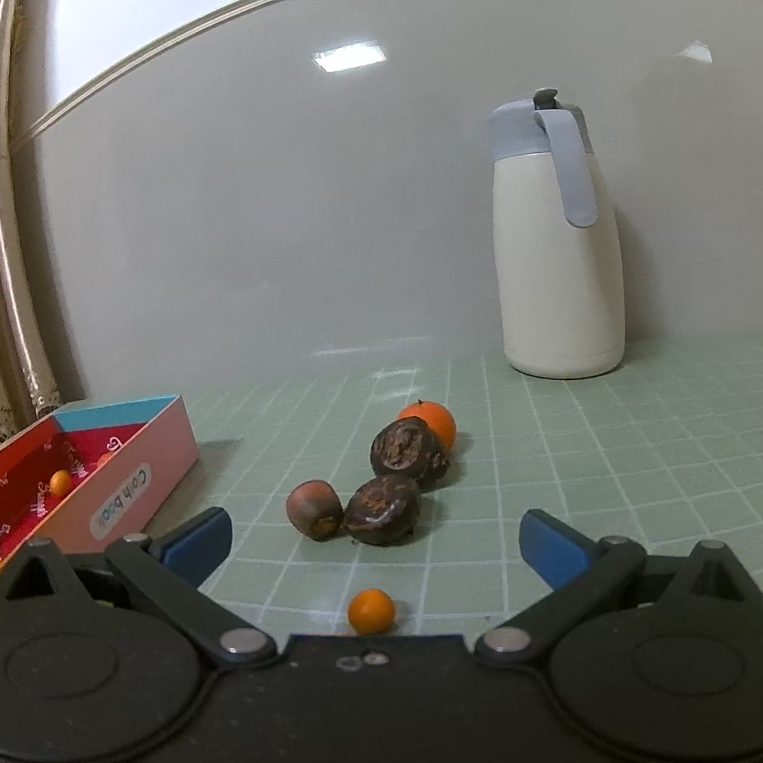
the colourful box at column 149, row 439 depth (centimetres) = 28.1
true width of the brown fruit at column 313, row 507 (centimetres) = 2.9
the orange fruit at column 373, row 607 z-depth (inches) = 6.3
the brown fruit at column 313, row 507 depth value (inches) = 8.8
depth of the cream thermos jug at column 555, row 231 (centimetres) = 33.1
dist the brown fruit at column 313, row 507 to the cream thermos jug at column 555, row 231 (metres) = 0.290
